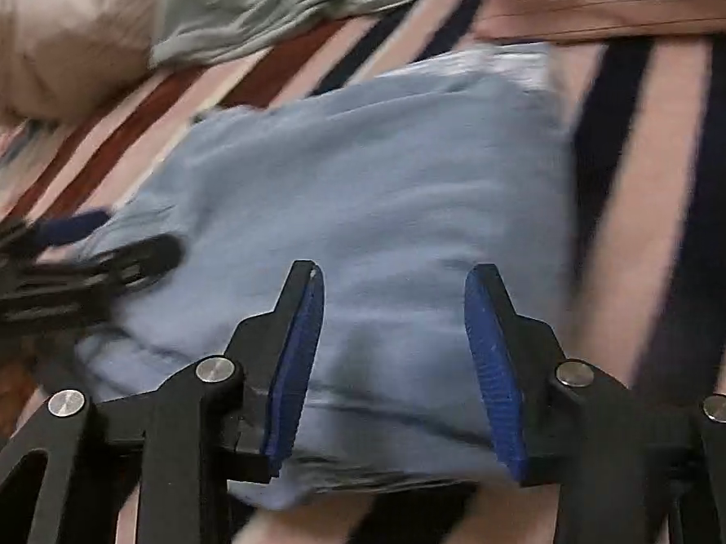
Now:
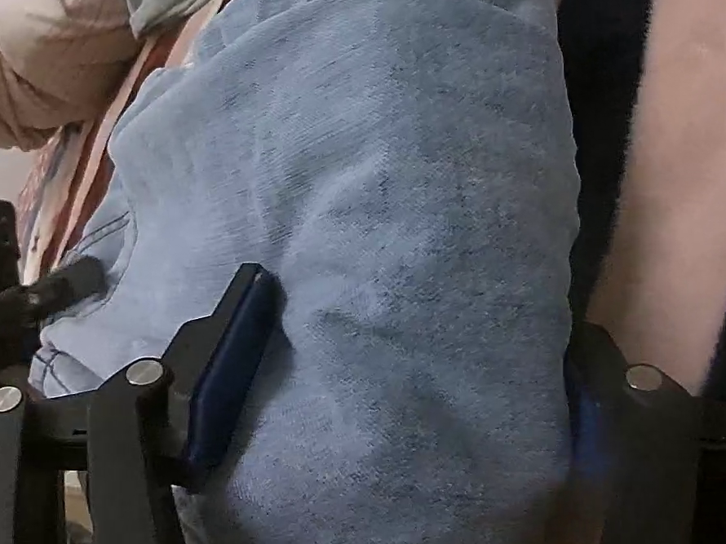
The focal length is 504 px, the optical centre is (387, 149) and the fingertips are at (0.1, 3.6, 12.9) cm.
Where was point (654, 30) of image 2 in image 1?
[620, 172]
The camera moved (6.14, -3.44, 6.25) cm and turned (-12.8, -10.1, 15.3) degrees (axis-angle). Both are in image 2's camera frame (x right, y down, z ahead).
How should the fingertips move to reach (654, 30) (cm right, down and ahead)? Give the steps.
Match in image 1: (620, 172)
Lens distortion: significant, but it mostly cancels in the depth
Corrected for the turn = (620, 172) rotated by (12.8, 10.1, -15.3) degrees = (729, -29)
Disparity in x = 729 − 654 = 75 px
Pixels from centre = 729 − 387 = 342 px
Depth = (focal length × move right − pixels from centre × move ahead) / disparity = (504 × 6.14 − 342 × 6.25) / 75 = (3094.56 − 2137.5) / 75 = 957.06 / 75 = 12.8 cm
Right of the camera ≈ 7.8 cm
Down from the camera ≈ -3.4 cm
Offset = (right, down, depth) − fingertips = (7.8, -3.4, 12.8) − (0.1, 3.6, 12.9) = (7.7, -7.0, -0.1) cm
If I closed now, would that point be between the fingertips? no
